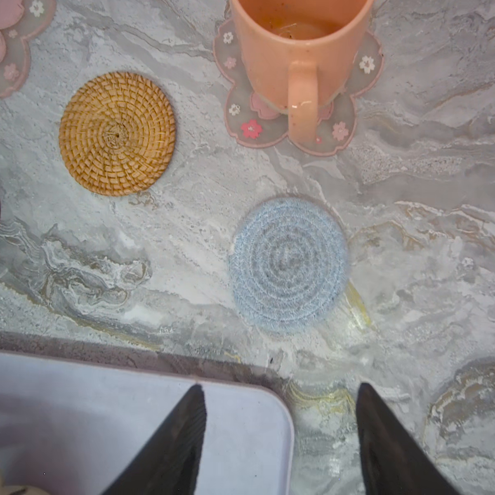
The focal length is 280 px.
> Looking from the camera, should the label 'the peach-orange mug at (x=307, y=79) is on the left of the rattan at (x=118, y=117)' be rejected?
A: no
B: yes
B: yes
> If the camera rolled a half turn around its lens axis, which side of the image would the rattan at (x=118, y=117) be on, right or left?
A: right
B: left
A: right
